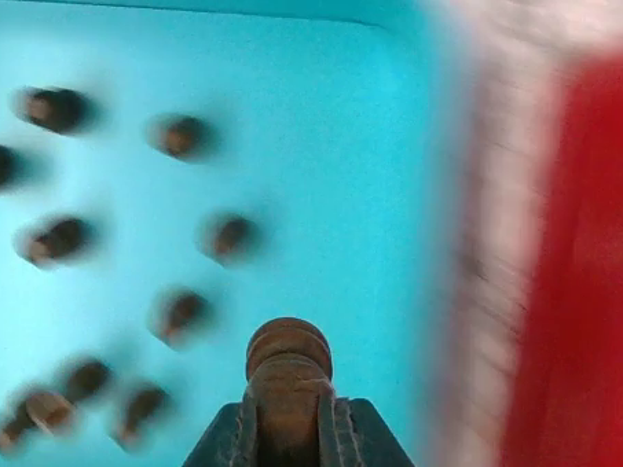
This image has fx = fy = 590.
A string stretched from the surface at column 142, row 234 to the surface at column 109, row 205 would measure 0.6 in.
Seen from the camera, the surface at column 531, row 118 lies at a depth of 8.2 in.
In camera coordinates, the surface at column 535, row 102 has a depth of 8.2 in.
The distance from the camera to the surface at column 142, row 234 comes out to 8.1 in.
